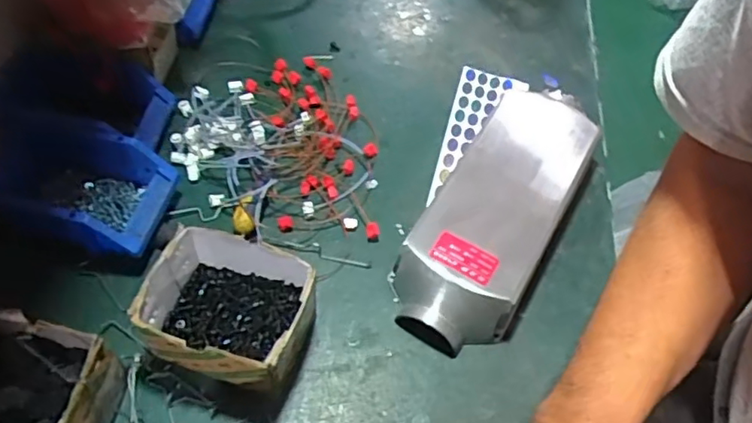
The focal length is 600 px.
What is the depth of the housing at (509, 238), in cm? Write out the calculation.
Opposite edges: (550, 97), (429, 345)
Real size ≈ 32.0 cm
Size in the image = √((550 - 429)² + (345 - 97)²) = 276 px
Distance from the camera = focal length · real size / size in the image = 600 · 32.0 / 276 = 69.6 cm
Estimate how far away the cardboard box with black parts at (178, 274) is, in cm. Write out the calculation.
Opposite edges: (146, 275), (305, 338)
Real size ≈ 16.9 cm
Size in the image = √((305 - 146)² + (338 - 275)²) = 171 px
Distance from the camera = focal length · real size / size in the image = 600 · 16.9 / 171 = 59.3 cm
